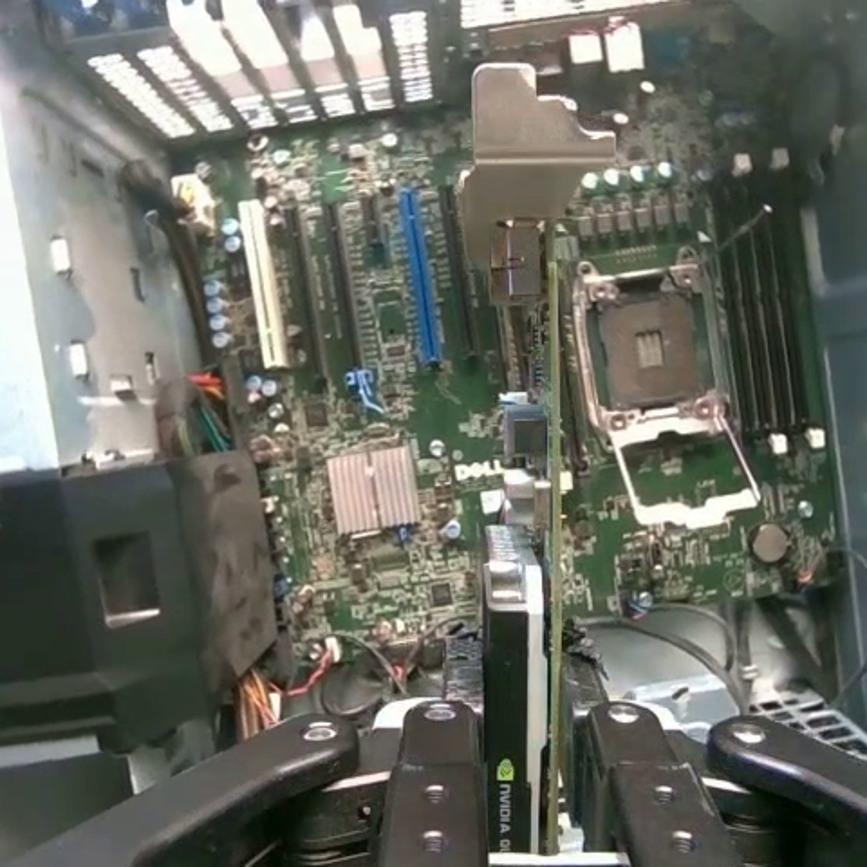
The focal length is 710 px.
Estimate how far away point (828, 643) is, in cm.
40.8
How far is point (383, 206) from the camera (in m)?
0.378
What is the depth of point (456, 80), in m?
0.364
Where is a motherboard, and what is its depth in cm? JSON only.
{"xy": [391, 432], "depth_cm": 38.2}
